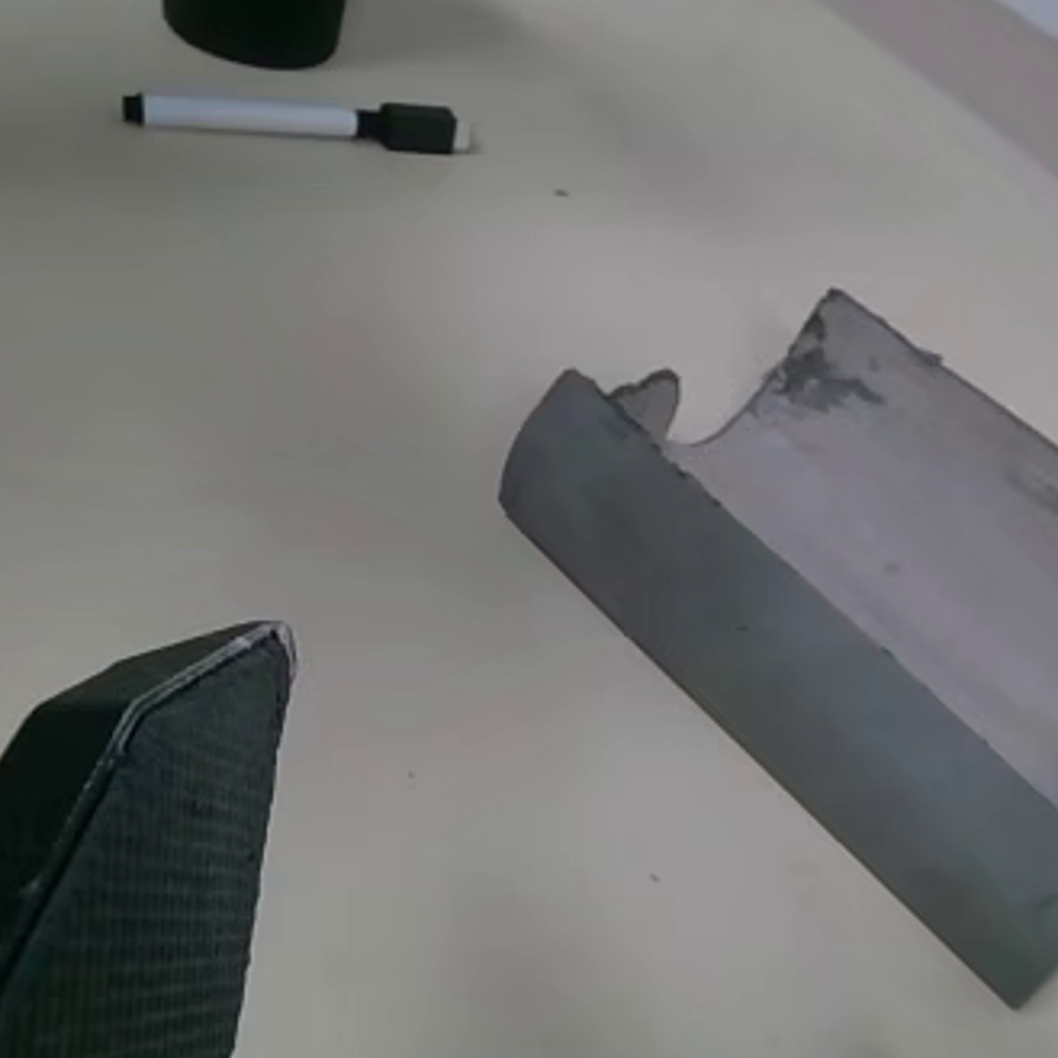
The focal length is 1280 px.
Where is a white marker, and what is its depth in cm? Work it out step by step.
Location: (406, 127)
Edge pixels: (123, 104), (469, 133)
Apparent span = √((469 - 123)² + (133 - 104)²) = 347 px
Real span ≈ 10.9 cm
Depth = focal length × real span / apparent span = 1280 × 10.9 / 347 = 40.2 cm
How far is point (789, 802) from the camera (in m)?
0.254
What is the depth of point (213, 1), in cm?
41.7
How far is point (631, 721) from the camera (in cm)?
25.8
